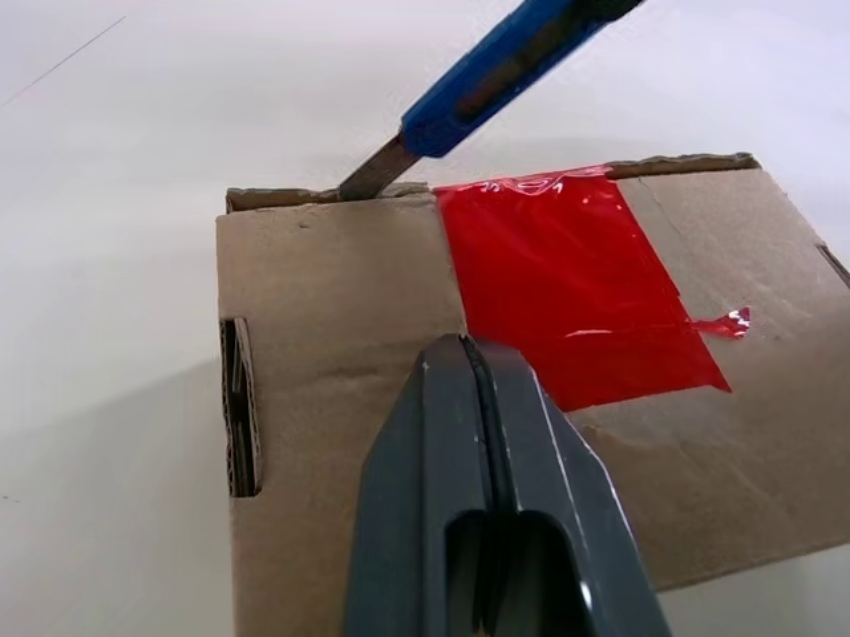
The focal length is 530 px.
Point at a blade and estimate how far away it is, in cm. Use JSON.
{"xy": [391, 162], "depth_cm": 11.9}
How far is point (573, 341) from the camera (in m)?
0.110
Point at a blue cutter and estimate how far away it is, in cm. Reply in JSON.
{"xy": [545, 29], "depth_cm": 8.7}
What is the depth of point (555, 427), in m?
0.069
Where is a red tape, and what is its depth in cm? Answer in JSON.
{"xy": [565, 282], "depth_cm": 11.7}
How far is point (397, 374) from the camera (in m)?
0.099
